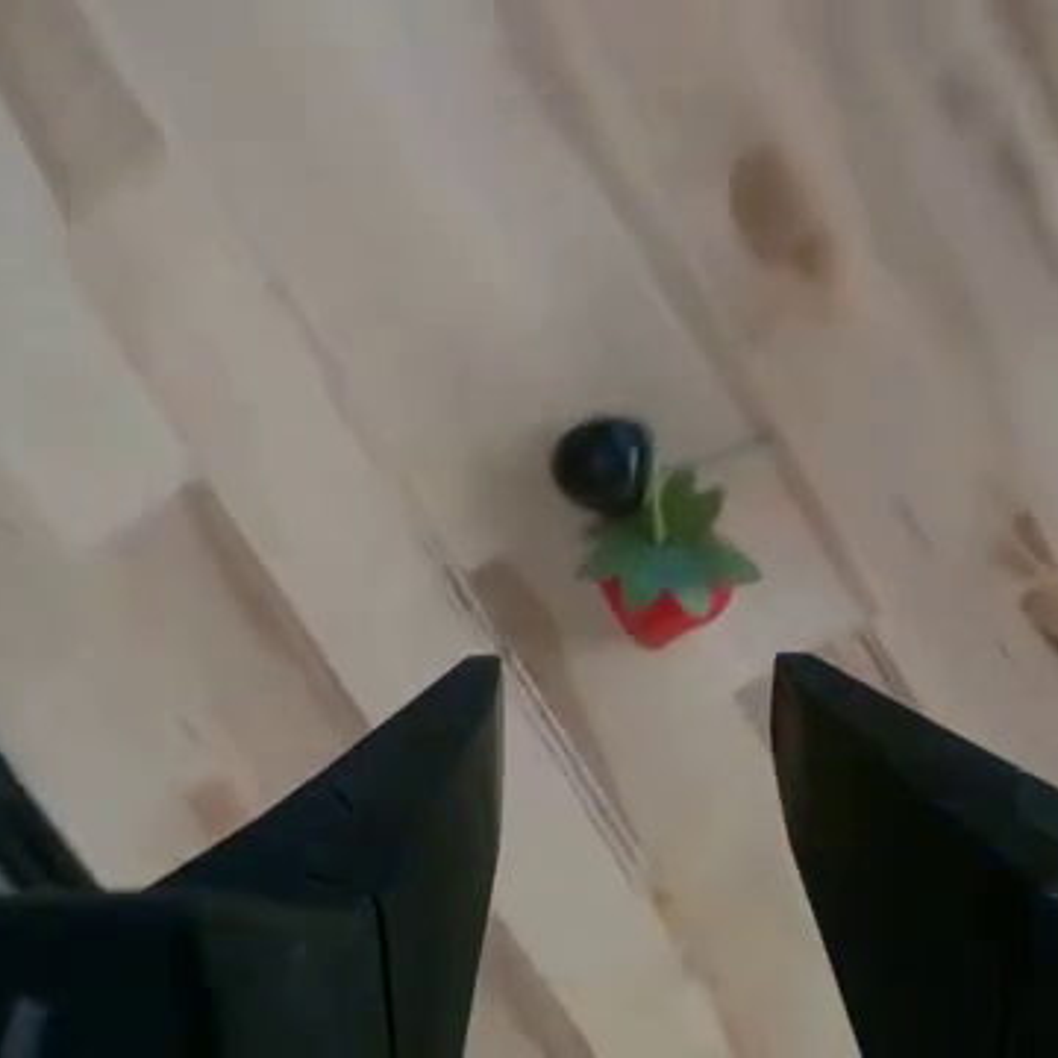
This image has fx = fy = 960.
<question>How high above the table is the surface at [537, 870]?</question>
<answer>0.0cm</answer>
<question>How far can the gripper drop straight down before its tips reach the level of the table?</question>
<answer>13.9cm</answer>
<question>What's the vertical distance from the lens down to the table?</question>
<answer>24.3cm</answer>
